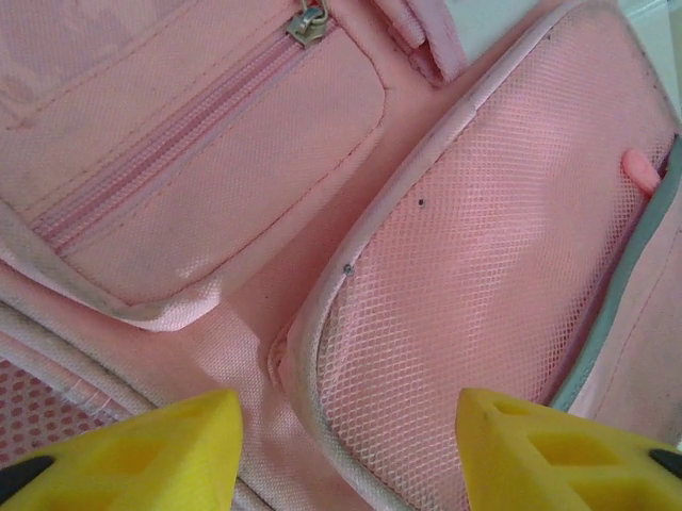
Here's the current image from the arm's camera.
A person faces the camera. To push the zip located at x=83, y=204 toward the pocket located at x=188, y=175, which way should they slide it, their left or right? left
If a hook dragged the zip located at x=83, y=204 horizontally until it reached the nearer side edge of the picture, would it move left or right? left
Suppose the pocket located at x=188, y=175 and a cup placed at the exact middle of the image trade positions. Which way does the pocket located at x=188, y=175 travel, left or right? right
